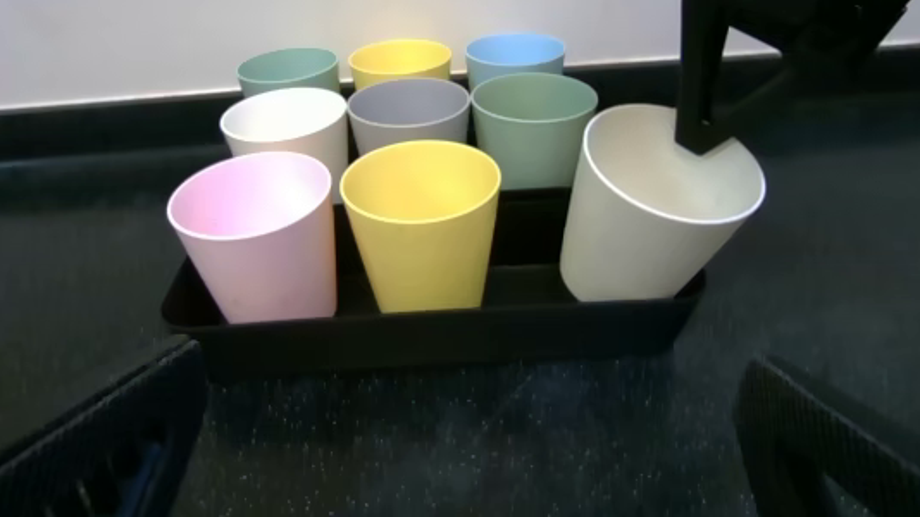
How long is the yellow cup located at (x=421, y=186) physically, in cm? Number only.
8.7
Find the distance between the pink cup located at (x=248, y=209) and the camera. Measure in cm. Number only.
28.9
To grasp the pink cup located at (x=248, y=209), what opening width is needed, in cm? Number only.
6.5
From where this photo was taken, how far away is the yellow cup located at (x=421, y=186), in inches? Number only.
11.6
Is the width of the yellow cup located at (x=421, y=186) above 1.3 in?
yes
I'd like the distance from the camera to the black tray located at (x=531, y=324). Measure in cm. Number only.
25.5
